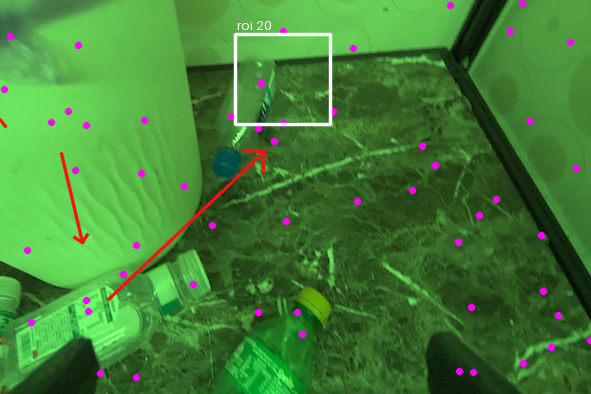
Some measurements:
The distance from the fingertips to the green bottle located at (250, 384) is 18.5cm.
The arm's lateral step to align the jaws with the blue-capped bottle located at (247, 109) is 1.2cm left.
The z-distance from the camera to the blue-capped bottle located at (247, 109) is 40.8cm.
